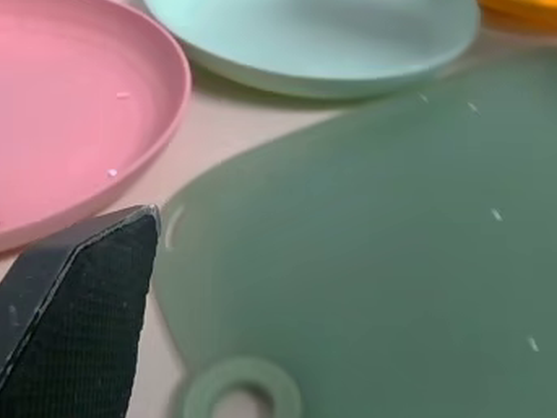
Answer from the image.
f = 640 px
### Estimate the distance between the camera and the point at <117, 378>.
9cm

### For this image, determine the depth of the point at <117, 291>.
9cm

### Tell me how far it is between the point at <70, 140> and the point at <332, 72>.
13cm

